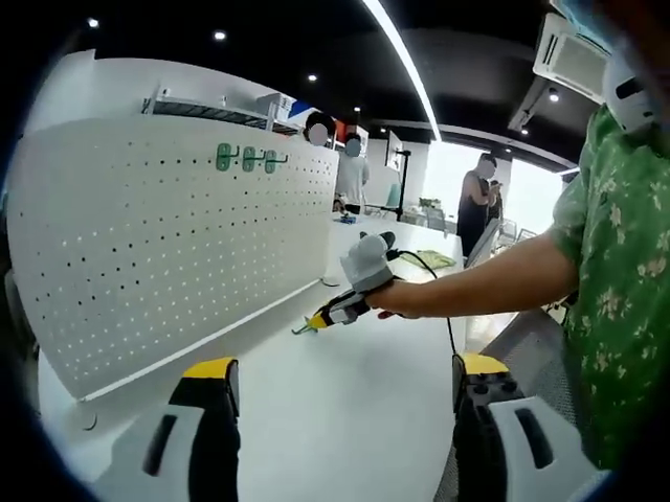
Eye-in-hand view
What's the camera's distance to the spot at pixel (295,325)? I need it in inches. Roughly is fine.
Roughly 17in from the viewpoint.

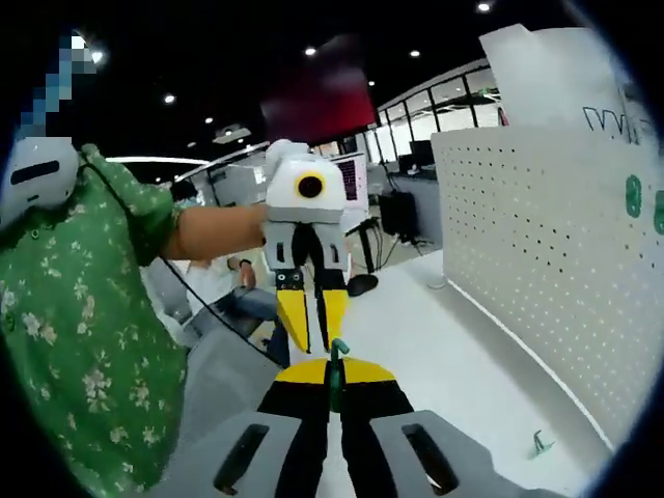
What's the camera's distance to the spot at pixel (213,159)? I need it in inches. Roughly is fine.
Roughly 205in from the viewpoint.

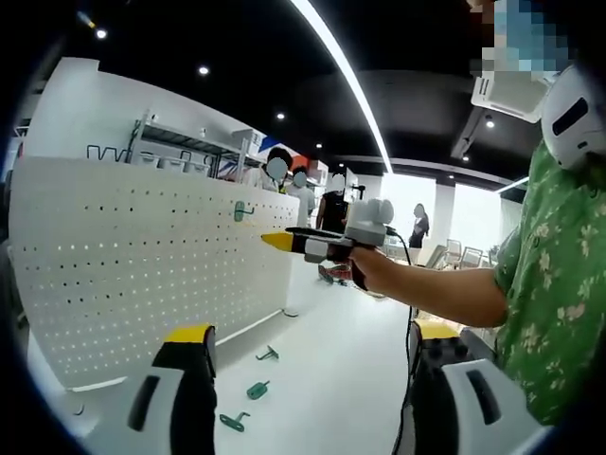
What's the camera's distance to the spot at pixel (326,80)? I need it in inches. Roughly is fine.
Roughly 85in from the viewpoint.

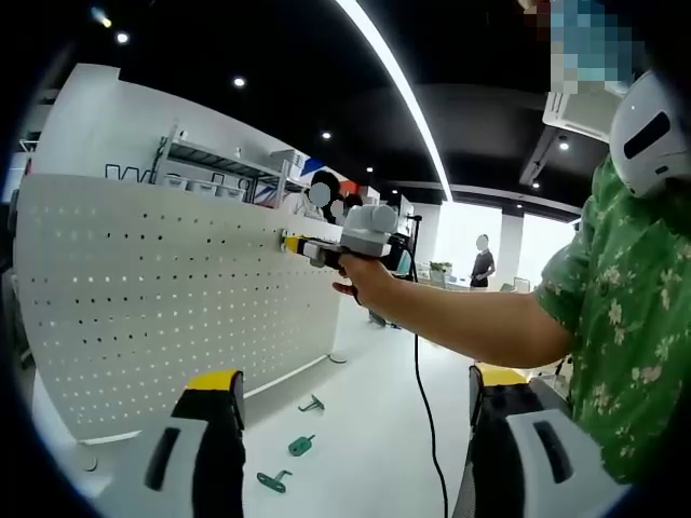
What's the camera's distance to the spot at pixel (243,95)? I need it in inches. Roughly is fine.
Roughly 81in from the viewpoint.

